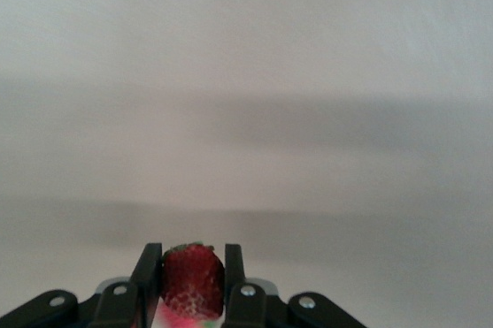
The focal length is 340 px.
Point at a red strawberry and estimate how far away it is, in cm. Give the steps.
Location: (192, 269)
Edge pixels: (192, 243), (192, 317)
Apparent size = 317 − 243 = 74 px
Physical size ≈ 3.0 cm
Depth = focal length × physical size ÷ apparent size = 340 × 3.0 ÷ 74 = 13.8 cm
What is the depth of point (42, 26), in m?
0.20
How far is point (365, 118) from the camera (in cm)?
21.4
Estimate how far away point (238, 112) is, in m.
0.21
